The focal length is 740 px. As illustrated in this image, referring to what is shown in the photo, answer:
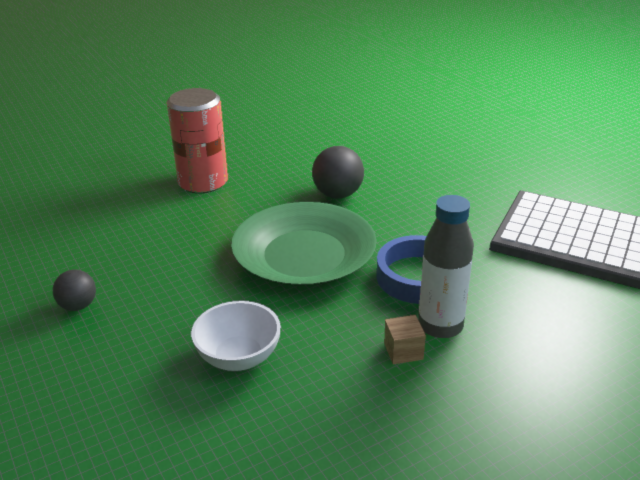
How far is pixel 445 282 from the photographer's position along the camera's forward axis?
684 millimetres

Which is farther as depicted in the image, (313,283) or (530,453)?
(313,283)

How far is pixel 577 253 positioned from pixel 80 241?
0.571m

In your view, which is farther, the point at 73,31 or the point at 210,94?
the point at 73,31

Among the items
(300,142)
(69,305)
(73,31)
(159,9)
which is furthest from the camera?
(159,9)

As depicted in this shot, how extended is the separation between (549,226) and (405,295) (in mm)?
211

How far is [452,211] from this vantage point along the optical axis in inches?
25.61

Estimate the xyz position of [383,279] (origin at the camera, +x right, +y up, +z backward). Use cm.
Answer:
(6.7, -4.2, -77.9)

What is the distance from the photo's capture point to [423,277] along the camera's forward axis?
2.304ft

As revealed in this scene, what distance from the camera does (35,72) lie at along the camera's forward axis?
4.339ft

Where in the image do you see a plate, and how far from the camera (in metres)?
[304, 242], 0.856 metres

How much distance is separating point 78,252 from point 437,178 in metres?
0.467

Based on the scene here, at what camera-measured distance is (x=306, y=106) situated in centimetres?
118.3

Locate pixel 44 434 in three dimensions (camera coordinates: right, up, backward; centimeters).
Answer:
(-23.6, -16.6, -62.9)

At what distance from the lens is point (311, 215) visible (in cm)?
88.7

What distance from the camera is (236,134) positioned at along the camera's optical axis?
1.103 m

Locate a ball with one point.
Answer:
(74,290)

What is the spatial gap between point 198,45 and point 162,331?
83.9 cm

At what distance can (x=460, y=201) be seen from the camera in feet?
2.179
